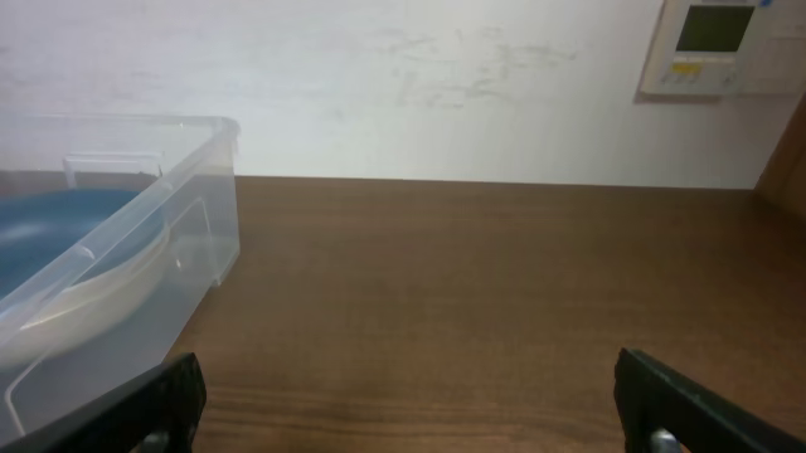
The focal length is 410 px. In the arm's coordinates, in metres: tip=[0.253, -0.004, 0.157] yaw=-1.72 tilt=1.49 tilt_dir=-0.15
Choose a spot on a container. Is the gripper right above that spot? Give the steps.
Container: pixel (98, 306)
Going straight down, the gripper lands: below the picture
Offset right in the picture ≈ -0.167 m
Offset up in the picture ≈ 0.109 m
Picture right, in the arm's axes = (cos(yaw), sin(yaw)) = (cos(-1.72), sin(-1.72)) = (-0.149, -0.989)
Picture up, in the arm's axes = (-sin(yaw), cos(yaw)) = (0.989, -0.149)
Move = offset right · picture right + offset up · picture up = -0.167 · (-0.149, -0.989) + 0.109 · (0.989, -0.149) = (0.133, 0.149) m
Goal = tip + move = (0.253, -0.004) + (0.133, 0.149) = (0.386, 0.145) m
Distance to move = √(0.133² + 0.149²) = 0.200 m
Lined up (within 0.02 m)? 0.200 ≥ 0.02, so no
